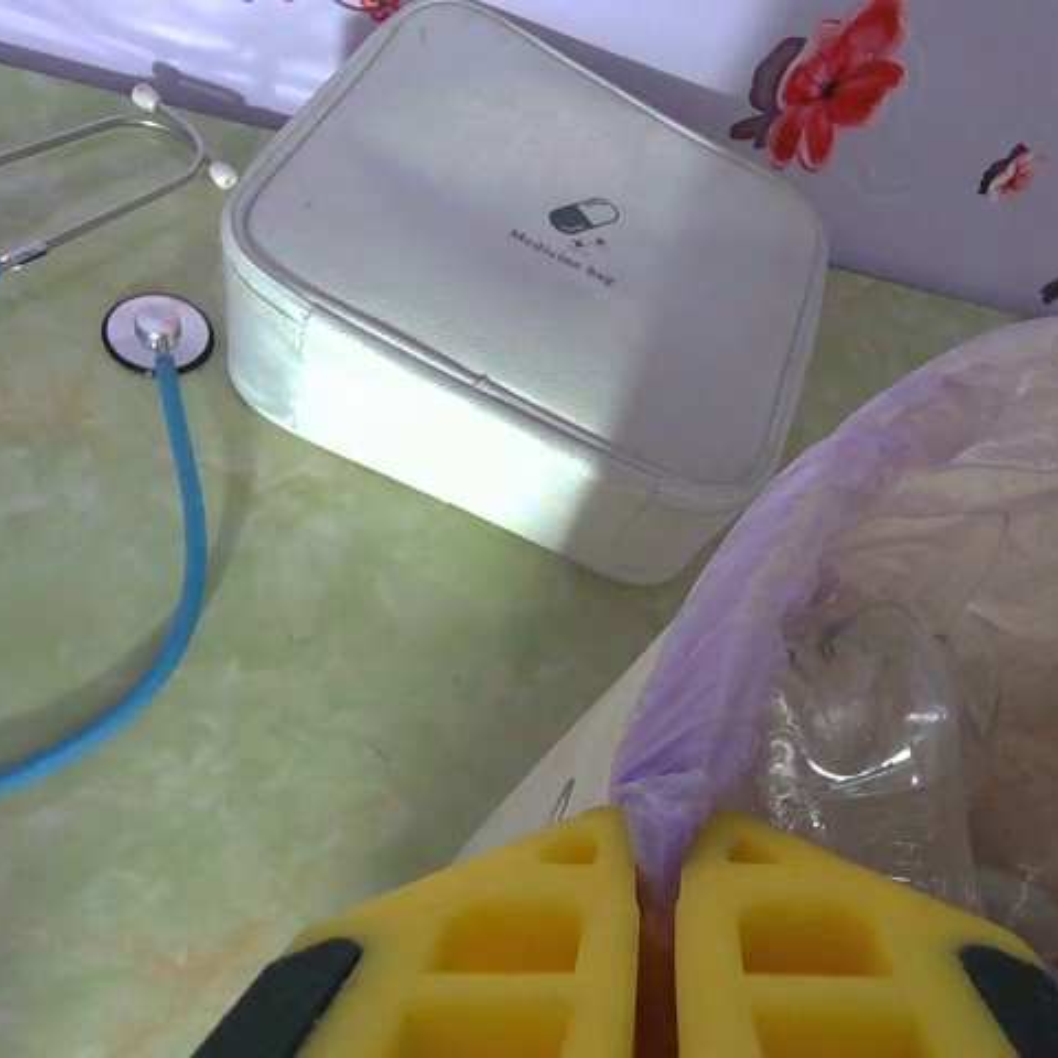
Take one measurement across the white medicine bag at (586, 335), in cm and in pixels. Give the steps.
True size ≈ 25.8 cm
Edge pixels: (267, 147), (782, 451)
Size in the image = √((782 - 267)² + (451 - 147)²) = 598 px
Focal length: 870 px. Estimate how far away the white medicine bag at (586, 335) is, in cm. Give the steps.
Depth = focal length · true size / size in the image = 870 · 25.8 / 598 = 37.5 cm
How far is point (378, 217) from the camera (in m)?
0.367
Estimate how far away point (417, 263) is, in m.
0.365
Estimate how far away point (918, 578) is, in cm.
19.6
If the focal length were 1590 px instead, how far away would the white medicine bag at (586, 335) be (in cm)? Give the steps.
Depth = focal length · true size / size in the image = 1590 · 25.8 / 598 = 68.6 cm
